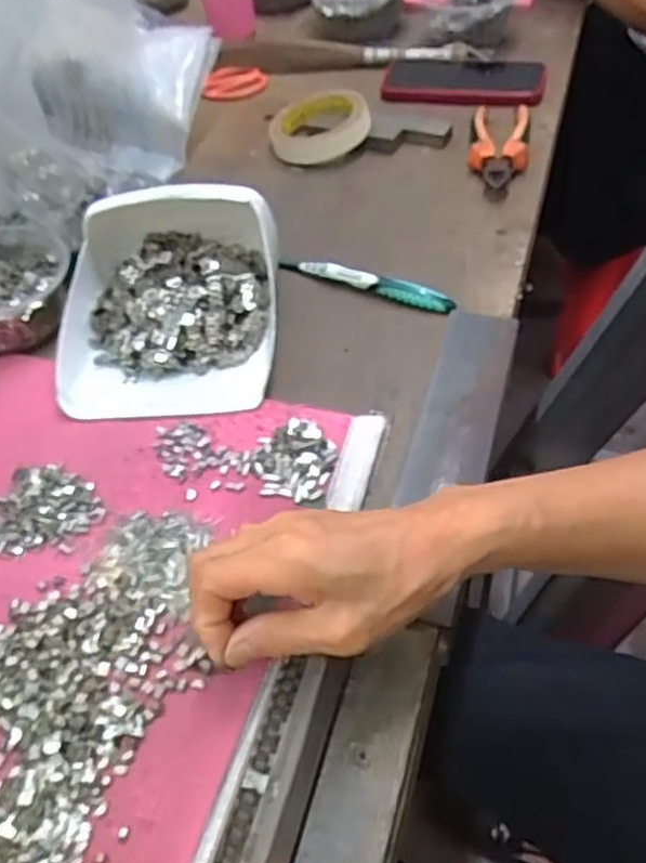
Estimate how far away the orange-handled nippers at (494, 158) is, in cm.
71.3
